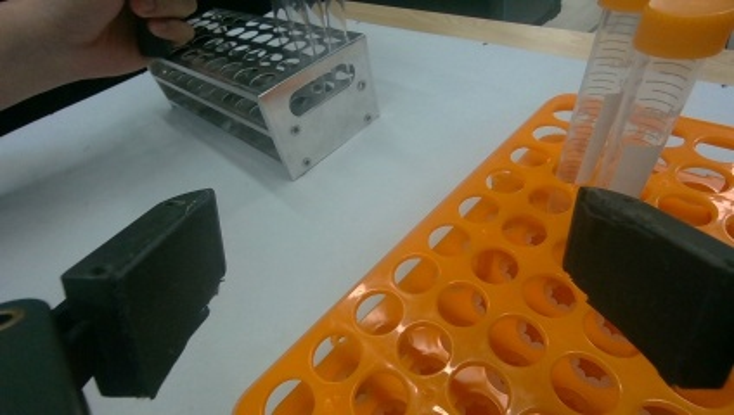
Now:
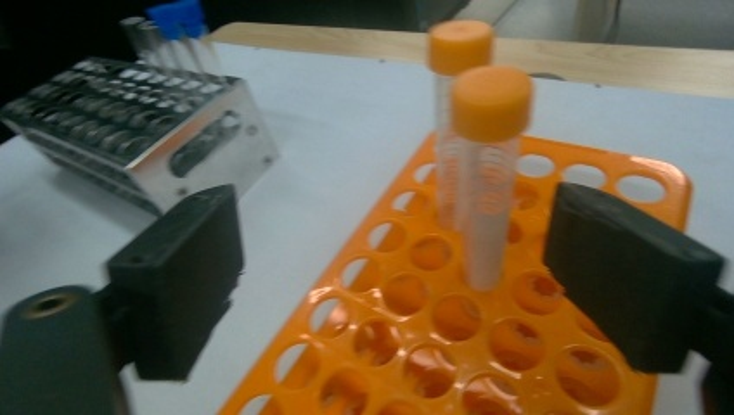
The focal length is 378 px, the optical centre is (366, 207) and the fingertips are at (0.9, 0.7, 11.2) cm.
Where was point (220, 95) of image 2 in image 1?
[341, 47]
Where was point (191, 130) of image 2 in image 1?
[312, 73]
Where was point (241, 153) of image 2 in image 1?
[348, 105]
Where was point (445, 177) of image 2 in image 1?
[581, 118]
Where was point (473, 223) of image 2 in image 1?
[622, 155]
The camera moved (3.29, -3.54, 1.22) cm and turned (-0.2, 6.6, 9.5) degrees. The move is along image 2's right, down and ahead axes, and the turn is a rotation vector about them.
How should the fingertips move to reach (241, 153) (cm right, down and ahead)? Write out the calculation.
Match in image 1: (348, 105)
Lens distortion: small
Without the rotation = (348, 105) rotated by (0.2, -6.6, -9.5) degrees = (287, 110)
Disparity in x = 287 − 241 = 46 px
Pixels from centre = 287 − 366 = -79 px
Depth = (focal length × move right − pixels from centre × move ahead) ÷ disparity = (378 × 3.29 − (-79) × 1.22) ÷ 46 = (1243.62 − (-96.38)) ÷ 46 = 1340 ÷ 46 = 29.1 cm
Right of the camera = (x − centre x) × depth ÷ focal length = (241 − 366) × 29.1 ÷ 378 = -9.6 cm
Down from the camera = (y − centre y) × depth ÷ focal length = (153 − 207) × 29.1 ÷ 378 = -4.2 cm
From the fingertips = (right, down, depth) − fingertips = (-9.6, -4.2, 29.1) − (0.9, 0.7, 11.2) = (-10.5, -4.9, 17.9) cm
Would closing now pinch that exact spot? no
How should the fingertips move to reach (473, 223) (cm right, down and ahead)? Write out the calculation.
Match in image 1: (622, 155)
Lens distortion: small
Without the rotation = (622, 155) rotated by (0.2, -6.6, -9.5) degrees = (552, 122)
Disparity in y = 122 − 223 = -101 px
Pixels from centre = 122 − 207 = -85 px
Depth = (focal length × move down − pixels from centre × move ahead) ÷ disparity = (378 × (-3.54) − (-85) × 1.22) ÷ (-101) = (-1338.12 − (-103.7)) ÷ (-101) = -1234.42 ÷ (-101) = 12.2 cm
Right of the camera = (x − centre x) × depth ÷ focal length = (473 − 366) × 12.2 ÷ 378 = 3.5 cm
Down from the camera = (y − centre y) × depth ÷ focal length = (223 − 207) × 12.2 ÷ 378 = 0.5 cm
From the fingertips = (right, down, depth) − fingertips = (3.5, 0.5, 12.2) − (0.9, 0.7, 11.2) = (2.6, -0.2, 1.0) cm
Would closing now pinch that exact spot? maybe
